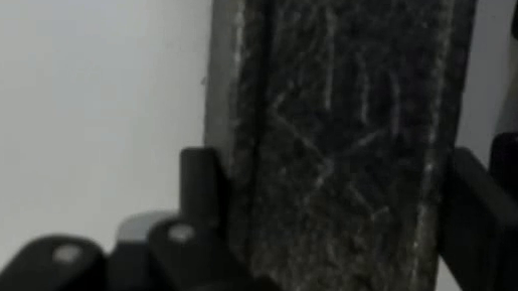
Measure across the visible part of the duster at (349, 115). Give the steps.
Physical size: about 5.5 cm
Endpoints: (205, 105), (458, 124)
Size in pixels = sqrt((458 - 205)^2 + (124 - 105)^2) = 254 px
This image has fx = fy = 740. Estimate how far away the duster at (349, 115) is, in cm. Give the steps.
Distance from the camera = focal length * physical size / size in pixels = 740 * 5.5 / 254 = 16.0 cm
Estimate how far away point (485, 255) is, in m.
0.136
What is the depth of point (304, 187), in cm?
15.8
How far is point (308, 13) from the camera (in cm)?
15.2
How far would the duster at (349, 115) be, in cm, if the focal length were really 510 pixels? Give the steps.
Distance from the camera = focal length * physical size / size in pixels = 510 * 5.5 / 254 = 11.0 cm
